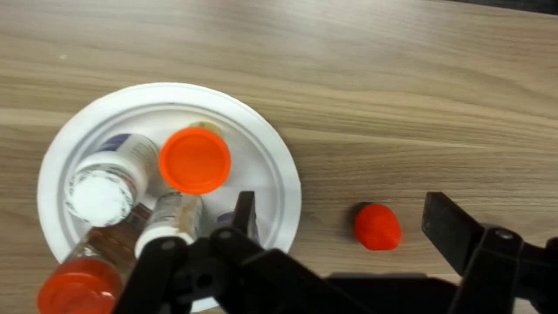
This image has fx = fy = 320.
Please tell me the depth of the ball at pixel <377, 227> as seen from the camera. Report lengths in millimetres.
293
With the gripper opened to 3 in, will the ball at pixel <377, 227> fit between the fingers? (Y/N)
Y
